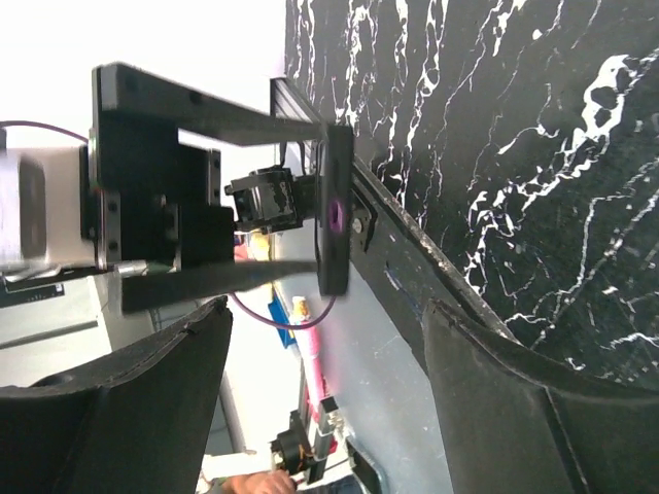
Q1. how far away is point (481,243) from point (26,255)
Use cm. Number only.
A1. 30.4

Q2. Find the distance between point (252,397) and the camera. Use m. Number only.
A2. 2.396

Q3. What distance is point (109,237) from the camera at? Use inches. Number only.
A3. 8.0

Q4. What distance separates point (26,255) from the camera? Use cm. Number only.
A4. 17.2

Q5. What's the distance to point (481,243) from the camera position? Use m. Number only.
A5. 0.334

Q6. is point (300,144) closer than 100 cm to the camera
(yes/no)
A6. yes

